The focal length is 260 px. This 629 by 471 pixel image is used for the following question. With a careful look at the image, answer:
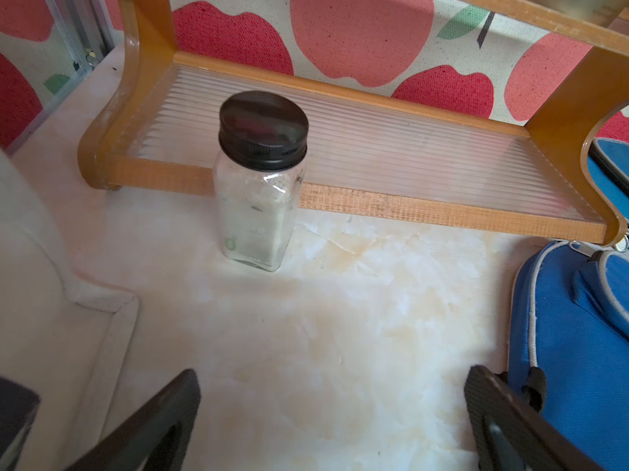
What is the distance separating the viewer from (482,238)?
259 mm

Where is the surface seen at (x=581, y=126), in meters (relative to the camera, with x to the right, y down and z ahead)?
(0.317, -0.122, 0.293)

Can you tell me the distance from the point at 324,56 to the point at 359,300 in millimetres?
327

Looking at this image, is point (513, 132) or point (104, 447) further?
point (513, 132)

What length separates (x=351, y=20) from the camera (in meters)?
0.334

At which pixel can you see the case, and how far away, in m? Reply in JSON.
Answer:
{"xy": [610, 346], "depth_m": 0.169}

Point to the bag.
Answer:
(9, 266)

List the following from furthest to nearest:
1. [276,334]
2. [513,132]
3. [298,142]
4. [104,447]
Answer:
[513,132] → [276,334] → [298,142] → [104,447]

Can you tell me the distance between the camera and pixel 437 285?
0.218 metres

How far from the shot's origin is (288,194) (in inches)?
5.36

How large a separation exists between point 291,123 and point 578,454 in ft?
0.455

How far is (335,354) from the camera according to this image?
6.85 inches

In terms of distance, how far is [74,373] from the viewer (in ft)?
0.478

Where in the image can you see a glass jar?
[260, 179]

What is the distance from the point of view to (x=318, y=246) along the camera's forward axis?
0.712 feet

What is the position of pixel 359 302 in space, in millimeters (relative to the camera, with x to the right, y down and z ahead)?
(34, 47, 197)

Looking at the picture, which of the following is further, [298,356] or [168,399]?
[298,356]

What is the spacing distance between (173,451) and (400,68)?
17.52 inches

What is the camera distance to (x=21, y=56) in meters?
0.278

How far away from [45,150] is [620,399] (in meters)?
0.434
